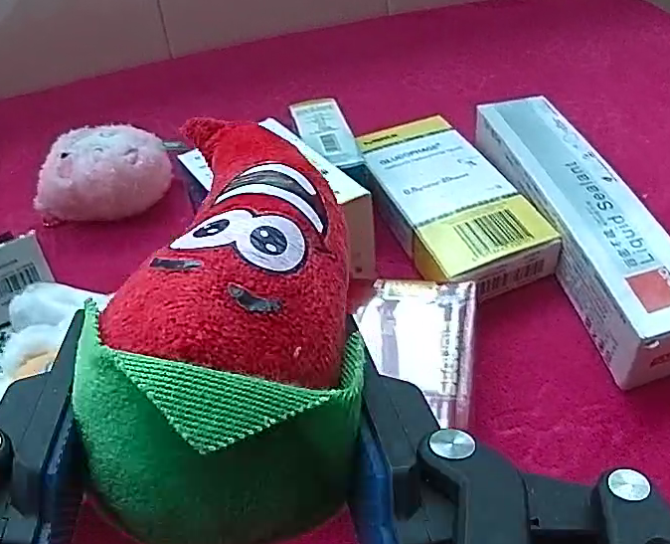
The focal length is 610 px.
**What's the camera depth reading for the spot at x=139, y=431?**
0.076 m

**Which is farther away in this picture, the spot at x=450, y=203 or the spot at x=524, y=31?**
the spot at x=524, y=31

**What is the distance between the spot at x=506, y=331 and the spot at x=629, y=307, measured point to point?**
0.053 m

